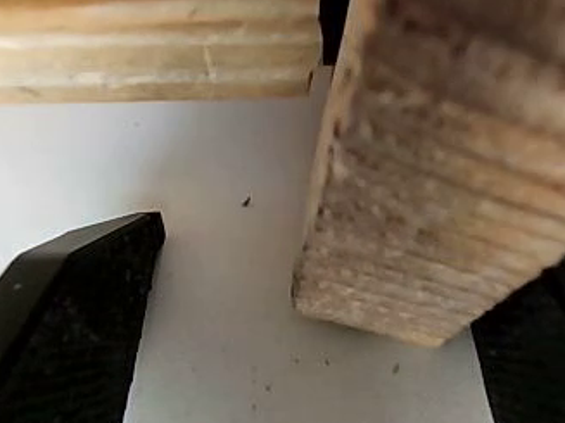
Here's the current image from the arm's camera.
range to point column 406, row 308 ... 7.8 cm.
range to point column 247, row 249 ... 10.1 cm.
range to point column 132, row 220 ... 8.4 cm.
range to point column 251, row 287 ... 9.8 cm.
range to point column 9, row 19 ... 9.1 cm.
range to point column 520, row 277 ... 6.5 cm.
